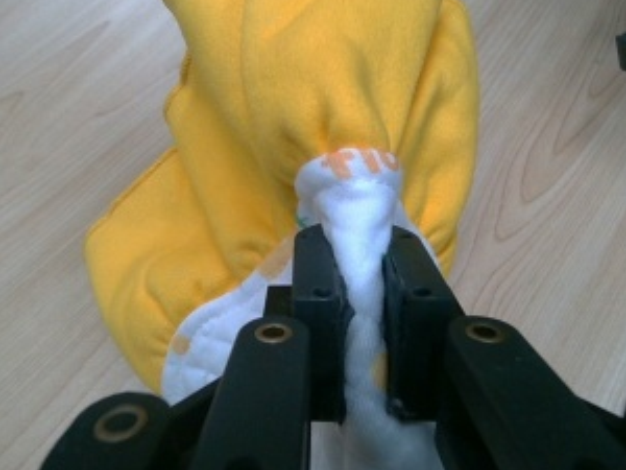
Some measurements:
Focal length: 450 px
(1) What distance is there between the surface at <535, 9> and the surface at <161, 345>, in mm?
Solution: 307
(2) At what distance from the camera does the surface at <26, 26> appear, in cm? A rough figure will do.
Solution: 29
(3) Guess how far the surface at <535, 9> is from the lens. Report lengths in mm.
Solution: 298
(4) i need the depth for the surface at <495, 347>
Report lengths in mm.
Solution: 67
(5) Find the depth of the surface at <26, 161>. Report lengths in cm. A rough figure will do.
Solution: 25
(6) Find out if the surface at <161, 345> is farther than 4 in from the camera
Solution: yes
